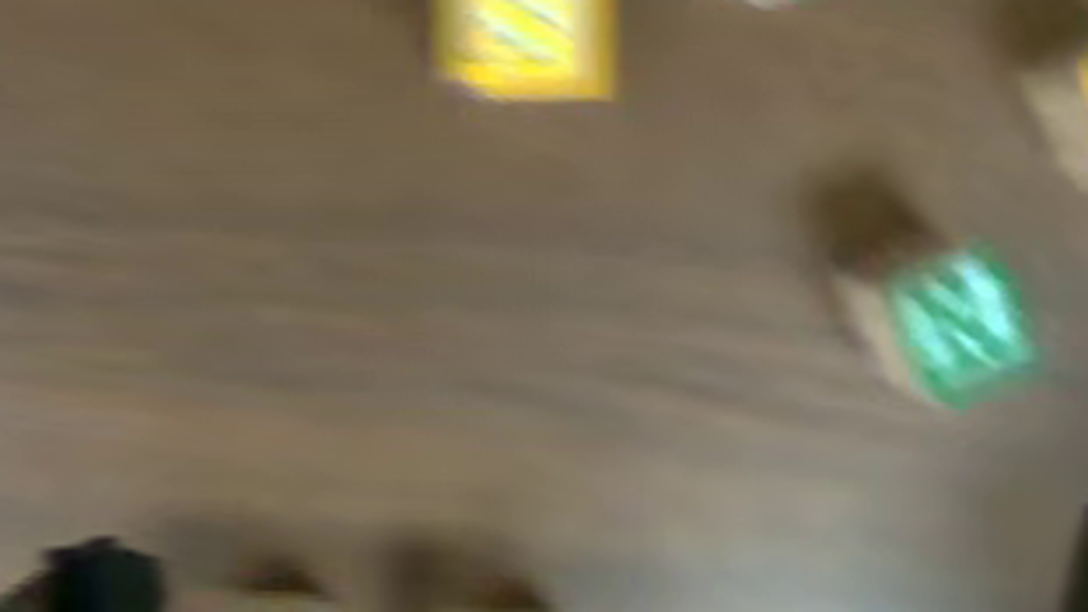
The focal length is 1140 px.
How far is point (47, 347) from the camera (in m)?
0.28
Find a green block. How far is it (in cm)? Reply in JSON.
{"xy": [949, 299], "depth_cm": 28.1}
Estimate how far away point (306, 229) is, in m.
0.29
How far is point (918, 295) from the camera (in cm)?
28.1
